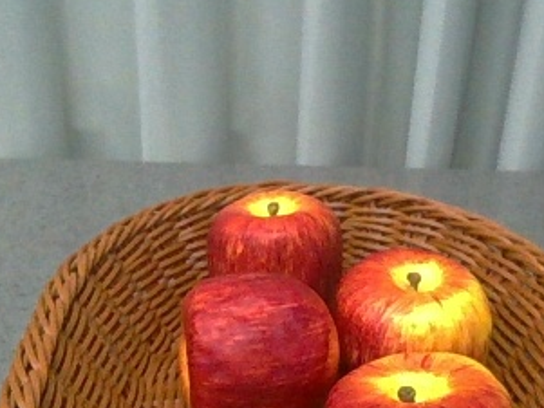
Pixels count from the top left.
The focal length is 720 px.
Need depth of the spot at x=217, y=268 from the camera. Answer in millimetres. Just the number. 352
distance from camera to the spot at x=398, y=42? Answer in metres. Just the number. 0.648
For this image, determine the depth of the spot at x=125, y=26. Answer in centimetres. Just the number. 63.1
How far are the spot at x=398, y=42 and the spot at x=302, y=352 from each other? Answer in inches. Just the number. 17.1
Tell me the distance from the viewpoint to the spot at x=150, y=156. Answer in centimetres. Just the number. 66.1
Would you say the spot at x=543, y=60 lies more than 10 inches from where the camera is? Yep
